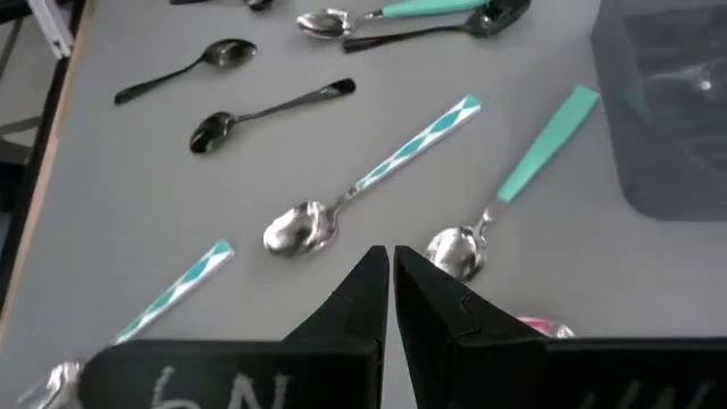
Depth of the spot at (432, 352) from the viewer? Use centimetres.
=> 7.4 cm.
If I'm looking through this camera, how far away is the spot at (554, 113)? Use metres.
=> 0.286 m.
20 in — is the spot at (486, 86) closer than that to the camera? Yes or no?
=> Yes.
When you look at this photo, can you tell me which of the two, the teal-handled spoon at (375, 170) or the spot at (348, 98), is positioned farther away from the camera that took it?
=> The spot at (348, 98).
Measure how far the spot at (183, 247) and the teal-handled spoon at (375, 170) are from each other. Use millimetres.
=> 179 mm.
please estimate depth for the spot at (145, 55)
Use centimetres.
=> 42.8 cm.
